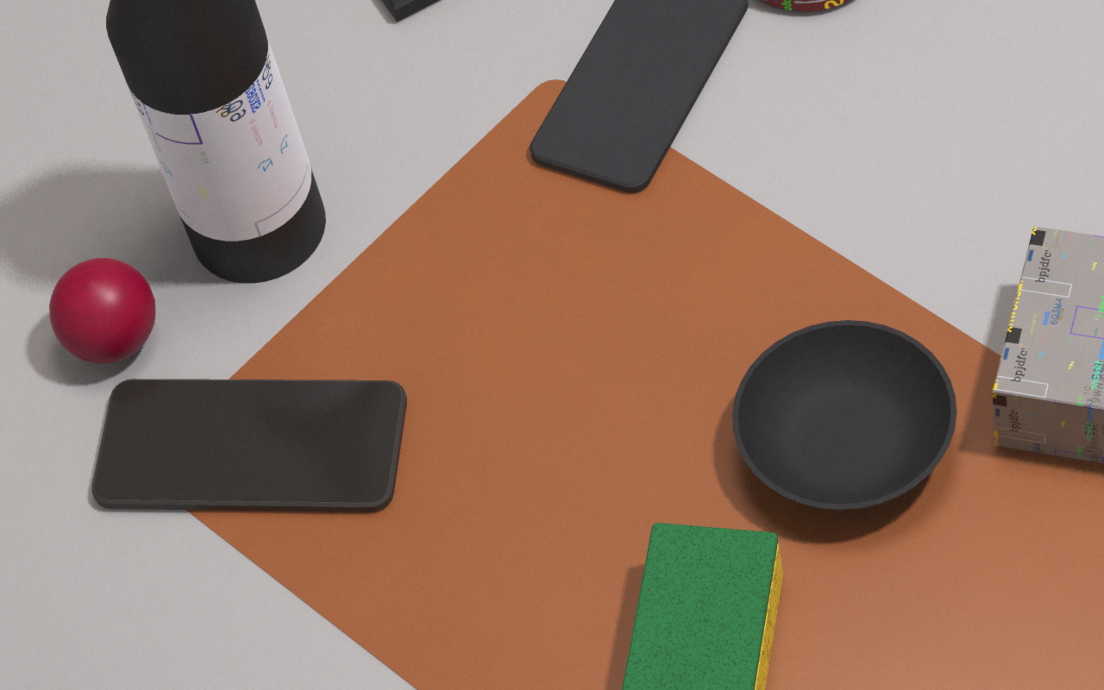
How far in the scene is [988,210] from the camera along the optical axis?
1678mm

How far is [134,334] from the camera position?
1671 millimetres

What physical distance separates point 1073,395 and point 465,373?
32.5cm

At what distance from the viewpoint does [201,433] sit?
1.658 meters

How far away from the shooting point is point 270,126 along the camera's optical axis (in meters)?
1.632

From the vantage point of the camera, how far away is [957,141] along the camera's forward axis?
1.707 meters

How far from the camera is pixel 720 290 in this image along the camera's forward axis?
5.488 ft

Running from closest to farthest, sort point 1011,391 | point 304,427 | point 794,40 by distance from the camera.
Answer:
point 1011,391 → point 304,427 → point 794,40

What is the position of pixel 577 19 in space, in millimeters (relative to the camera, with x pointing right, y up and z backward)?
(14, 185, -1792)

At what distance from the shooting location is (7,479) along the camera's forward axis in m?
1.669

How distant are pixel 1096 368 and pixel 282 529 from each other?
0.423 meters

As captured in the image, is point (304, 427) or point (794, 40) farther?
point (794, 40)

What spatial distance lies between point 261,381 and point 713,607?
11.66 inches

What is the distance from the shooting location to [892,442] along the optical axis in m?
1.600

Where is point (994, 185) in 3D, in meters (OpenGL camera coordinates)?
(0.237, 0.085, -1.687)

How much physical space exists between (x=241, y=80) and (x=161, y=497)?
0.223 meters

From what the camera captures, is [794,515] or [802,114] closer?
[794,515]
